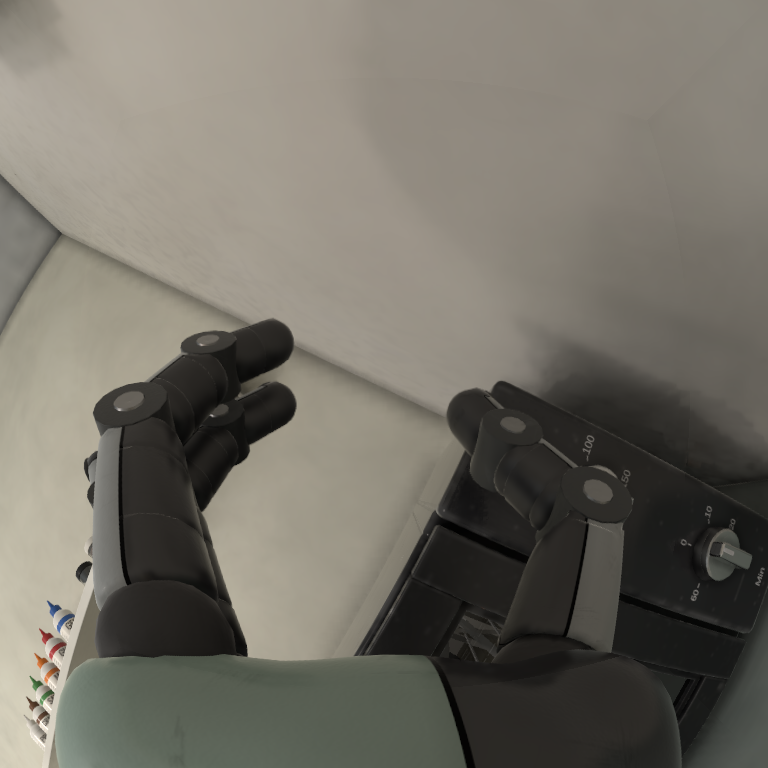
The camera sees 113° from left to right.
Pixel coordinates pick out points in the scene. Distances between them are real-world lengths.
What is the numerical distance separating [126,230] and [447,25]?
55.0 centimetres

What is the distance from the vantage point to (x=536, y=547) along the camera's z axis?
0.080m

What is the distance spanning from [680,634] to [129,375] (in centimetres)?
79.3

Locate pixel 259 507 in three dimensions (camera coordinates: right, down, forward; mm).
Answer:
(-180, 179, 526)

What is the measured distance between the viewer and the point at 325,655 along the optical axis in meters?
0.458

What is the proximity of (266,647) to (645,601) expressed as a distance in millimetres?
515

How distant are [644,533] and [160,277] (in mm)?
774

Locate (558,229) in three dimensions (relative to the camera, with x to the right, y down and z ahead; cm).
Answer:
(7.5, -6.7, 14.8)

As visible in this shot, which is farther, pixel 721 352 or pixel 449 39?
pixel 721 352

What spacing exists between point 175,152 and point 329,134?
0.148m

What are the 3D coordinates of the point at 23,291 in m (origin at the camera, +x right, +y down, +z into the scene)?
(-0.953, -0.244, 0.697)

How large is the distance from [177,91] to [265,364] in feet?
0.610

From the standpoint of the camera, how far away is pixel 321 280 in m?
0.321

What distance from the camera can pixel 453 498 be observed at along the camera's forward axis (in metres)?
0.178

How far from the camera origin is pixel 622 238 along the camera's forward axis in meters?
0.131

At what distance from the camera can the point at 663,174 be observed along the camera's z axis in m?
0.094

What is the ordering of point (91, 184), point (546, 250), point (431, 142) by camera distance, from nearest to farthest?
point (431, 142), point (546, 250), point (91, 184)

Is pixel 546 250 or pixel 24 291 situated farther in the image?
pixel 24 291

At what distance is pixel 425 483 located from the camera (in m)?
0.525

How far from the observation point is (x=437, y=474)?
0.336 metres

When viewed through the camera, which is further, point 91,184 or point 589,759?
point 91,184

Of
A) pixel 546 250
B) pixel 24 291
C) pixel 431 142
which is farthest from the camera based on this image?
pixel 24 291

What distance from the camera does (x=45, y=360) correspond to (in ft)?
2.064
